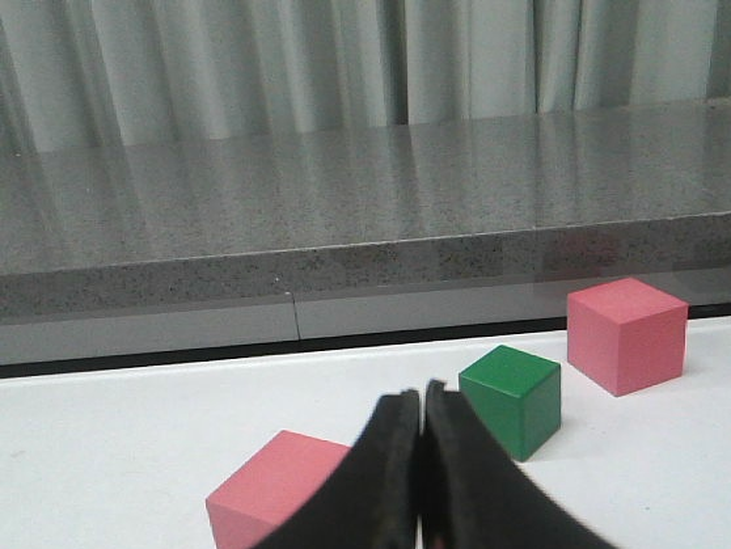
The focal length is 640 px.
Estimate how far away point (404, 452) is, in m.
0.089
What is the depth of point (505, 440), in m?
0.404
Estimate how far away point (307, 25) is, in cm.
112.3
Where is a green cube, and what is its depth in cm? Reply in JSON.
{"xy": [511, 387], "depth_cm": 39.5}
